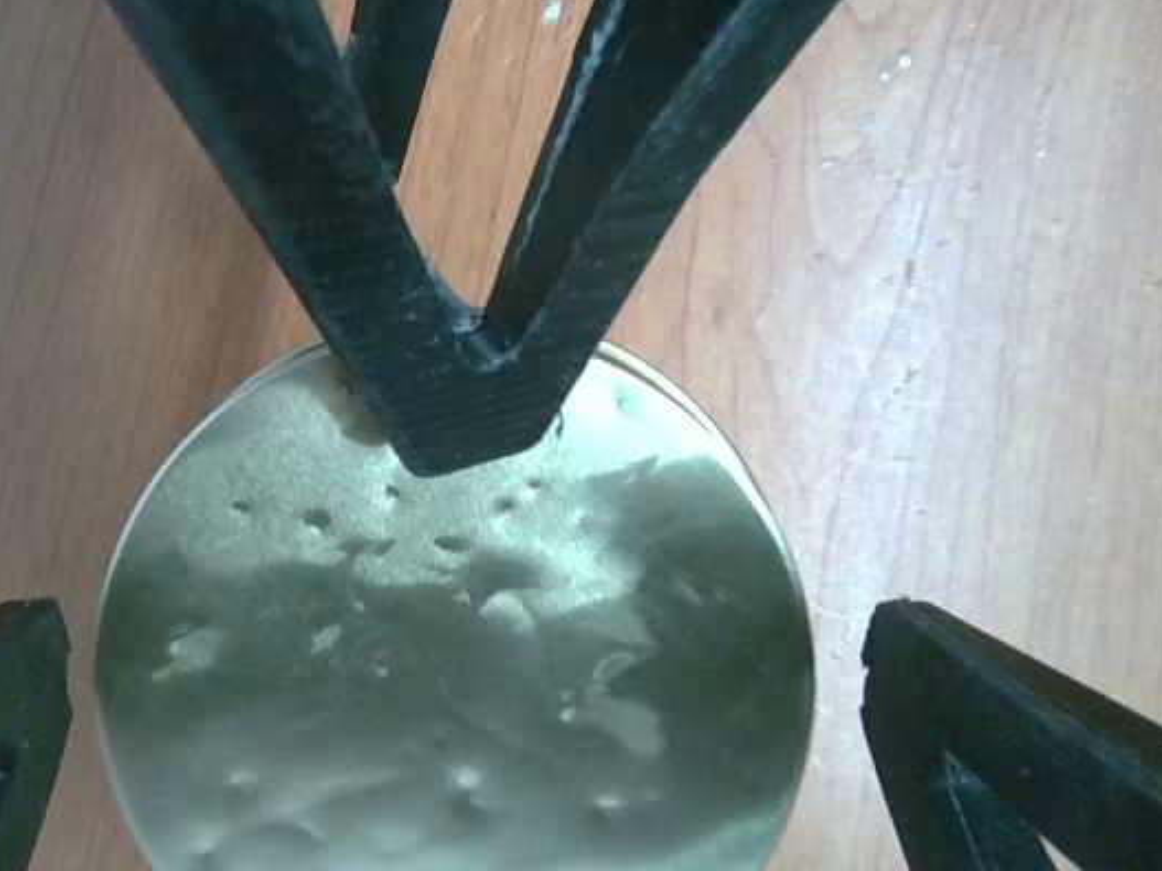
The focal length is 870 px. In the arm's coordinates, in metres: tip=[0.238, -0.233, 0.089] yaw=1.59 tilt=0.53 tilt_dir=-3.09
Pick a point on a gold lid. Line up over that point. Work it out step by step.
Gold lid: at (470, 673)
Going straight down, the gripper lands at: (467, 654)
Gap right in the picture ≈ 0.001 m
Gap up in the picture ≈ -0.002 m
Picture right, in the arm's axes = (cos(yaw), sin(yaw)) = (cos(1.59), sin(1.59)) = (-0.019, 1.000)
Picture up, in the arm's axes = (-sin(yaw), cos(yaw)) = (-1.000, -0.019)
Move = gap right × picture right + gap up × picture up = 0.001 × (-0.019, 1.000) + (-0.002) × (-1.000, -0.019) = (0.002, 0.001) m
Goal = tip + move = (0.238, -0.233) + (0.002, 0.001) = (0.240, -0.232) m
Distance to move = √(0.002² + 0.001²) = 0.002 m
Lined up to begin with (within 0.02 m)? 0.002 < 0.02, so yes
